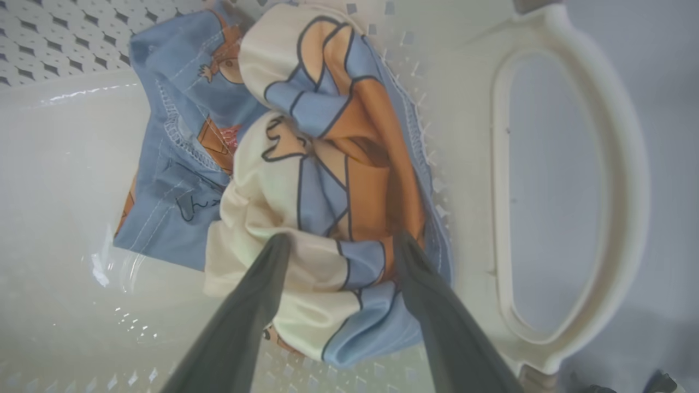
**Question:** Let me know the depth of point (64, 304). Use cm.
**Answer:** 18.0

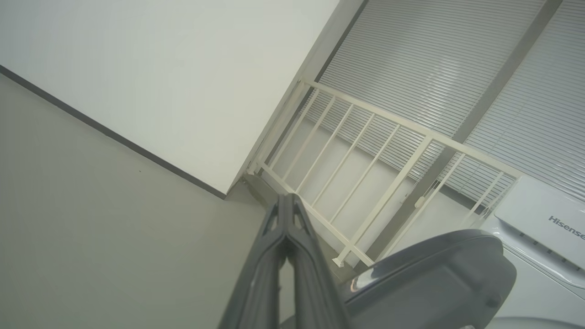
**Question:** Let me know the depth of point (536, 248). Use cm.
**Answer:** 36.6

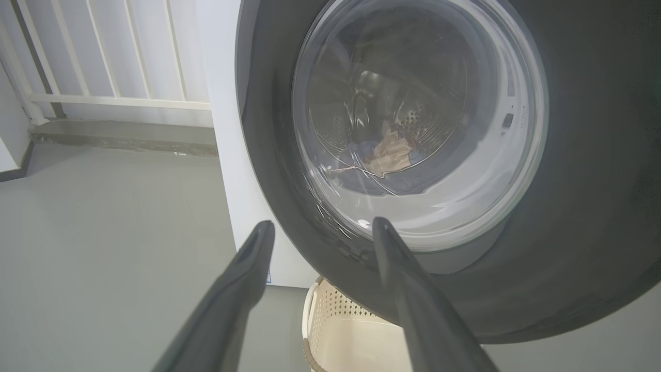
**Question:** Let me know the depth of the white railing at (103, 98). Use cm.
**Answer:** 127.1

